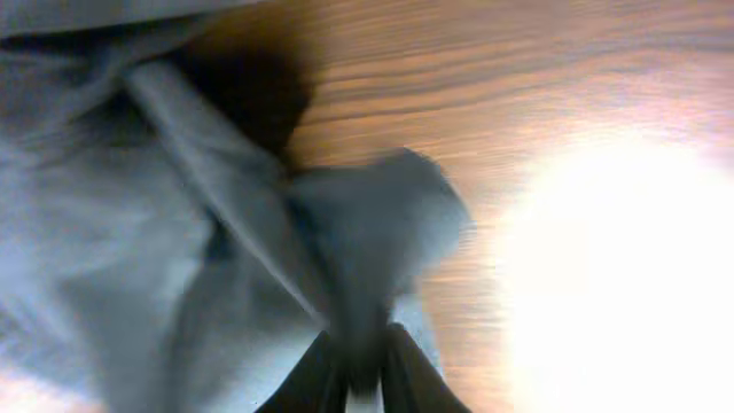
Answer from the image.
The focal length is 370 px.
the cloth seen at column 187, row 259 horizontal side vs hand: left
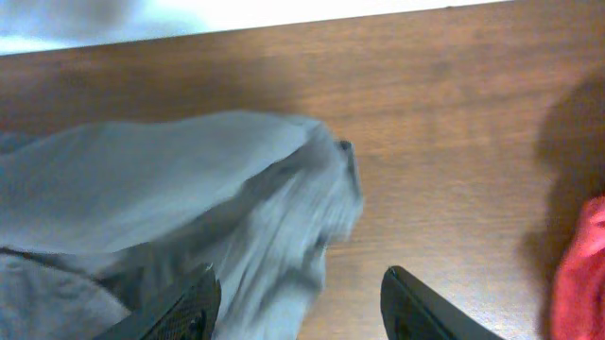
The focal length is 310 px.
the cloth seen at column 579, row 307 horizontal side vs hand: right
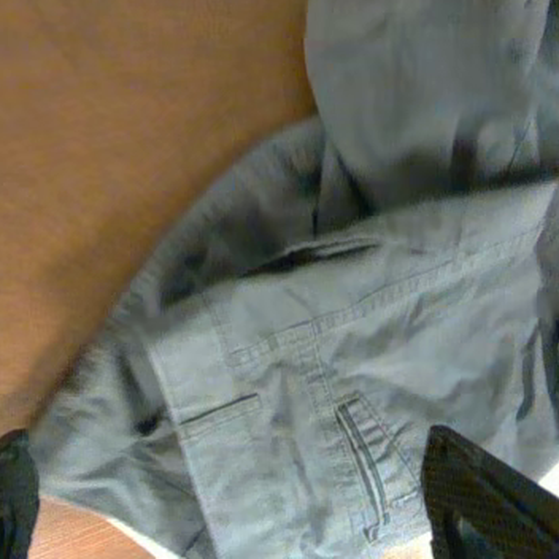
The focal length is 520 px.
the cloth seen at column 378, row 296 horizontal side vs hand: right
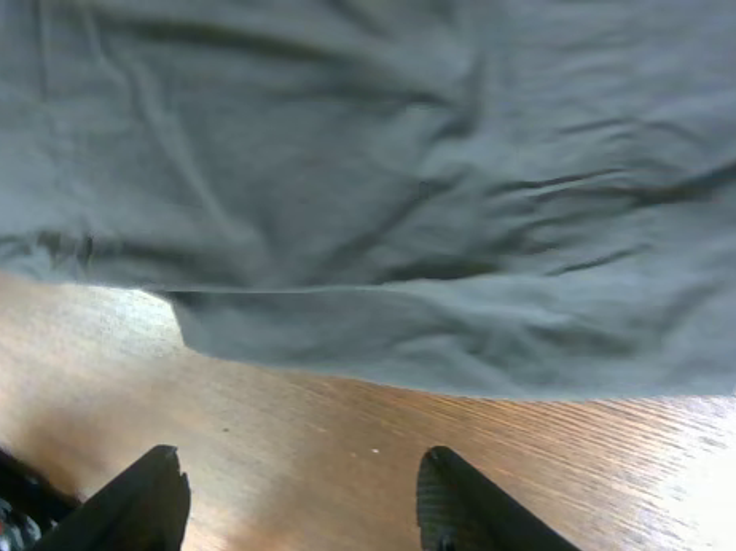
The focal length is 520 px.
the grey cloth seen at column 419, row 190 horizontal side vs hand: right
